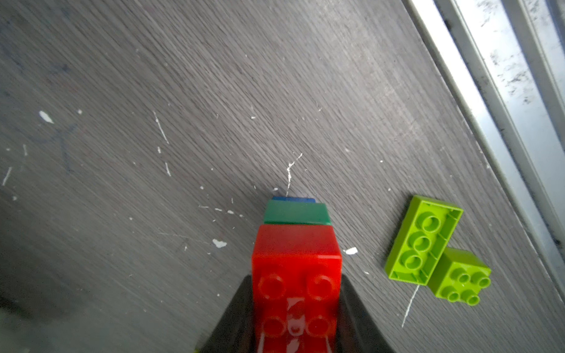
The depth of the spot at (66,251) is 17.4 centimeters.
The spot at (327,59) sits 12.4 centimeters from the camera.
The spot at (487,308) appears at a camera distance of 18.1 centimeters.
